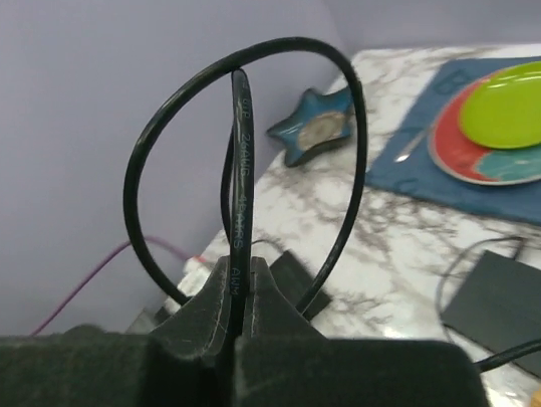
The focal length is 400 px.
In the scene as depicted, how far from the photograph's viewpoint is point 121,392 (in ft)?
0.103

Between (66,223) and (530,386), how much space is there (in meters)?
0.685

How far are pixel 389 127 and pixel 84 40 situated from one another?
52.5 cm

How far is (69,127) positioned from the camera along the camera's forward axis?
0.633 m

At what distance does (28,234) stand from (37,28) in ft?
1.051

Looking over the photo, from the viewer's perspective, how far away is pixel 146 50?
673 mm

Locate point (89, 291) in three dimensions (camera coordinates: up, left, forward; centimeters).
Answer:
(-16.5, 33.9, 72.2)

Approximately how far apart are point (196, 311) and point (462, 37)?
780mm

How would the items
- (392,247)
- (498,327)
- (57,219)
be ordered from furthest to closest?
(57,219) → (392,247) → (498,327)

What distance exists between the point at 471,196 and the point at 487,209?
30mm

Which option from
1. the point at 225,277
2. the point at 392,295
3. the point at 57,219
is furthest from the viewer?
the point at 57,219

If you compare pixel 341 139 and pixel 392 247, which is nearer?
pixel 392 247

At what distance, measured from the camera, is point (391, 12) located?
761 mm

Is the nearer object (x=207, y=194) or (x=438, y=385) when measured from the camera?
(x=438, y=385)

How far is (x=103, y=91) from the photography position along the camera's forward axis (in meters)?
0.650

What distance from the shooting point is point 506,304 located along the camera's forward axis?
0.410m

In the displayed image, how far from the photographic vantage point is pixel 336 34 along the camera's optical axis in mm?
903

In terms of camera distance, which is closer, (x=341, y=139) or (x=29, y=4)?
(x=29, y=4)

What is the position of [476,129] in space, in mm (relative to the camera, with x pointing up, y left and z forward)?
(105, -290, 563)

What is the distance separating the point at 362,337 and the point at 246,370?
1.679 ft

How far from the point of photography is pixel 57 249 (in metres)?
0.669

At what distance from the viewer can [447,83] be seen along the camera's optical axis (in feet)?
2.217

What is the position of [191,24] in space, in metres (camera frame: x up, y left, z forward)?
(0.318, 0.142, 0.706)
